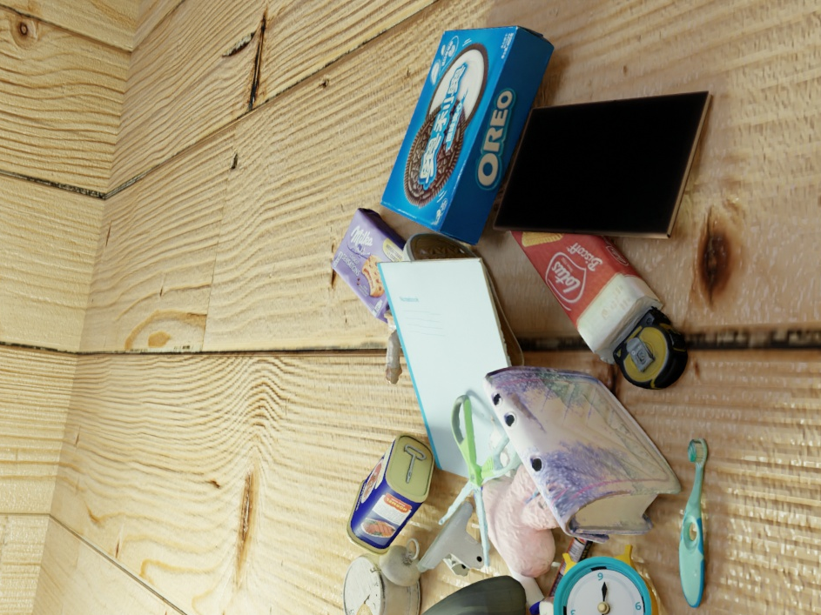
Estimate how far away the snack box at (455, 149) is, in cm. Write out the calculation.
Edges: (508, 26), (432, 231)
Actual size: about 25.9 cm
Size in pixels = sqrt((508 - 432)^2 + (231 - 26)^2) = 219 px
Focal length: about 800 px
Depth = focal length * actual size / size in pixels = 800 * 25.9 / 219 = 94.6 cm
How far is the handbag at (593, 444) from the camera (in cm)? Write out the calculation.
Edges: (532, 366), (635, 535)
Actual size: about 17.2 cm
Size in pixels = sqrt((635 - 532)^2 + (535 - 366)^2) = 198 px
Depth = focal length * actual size / size in pixels = 800 * 17.2 / 198 = 69.5 cm
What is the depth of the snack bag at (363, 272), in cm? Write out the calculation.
Edges: (359, 208), (387, 321)
Actual size: about 15.5 cm
Size in pixels = sqrt((387 - 359)^2 + (321 - 208)^2) = 116 px
Depth = focal length * actual size / size in pixels = 800 * 15.5 / 116 = 106.9 cm
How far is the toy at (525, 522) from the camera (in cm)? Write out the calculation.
Edges: (490, 480), (544, 574)
Actual size: about 10.4 cm
Size in pixels = sqrt((544 - 490)^2 + (574 - 480)^2) = 108 px
Depth = focal length * actual size / size in pixels = 800 * 10.4 / 108 = 77.0 cm
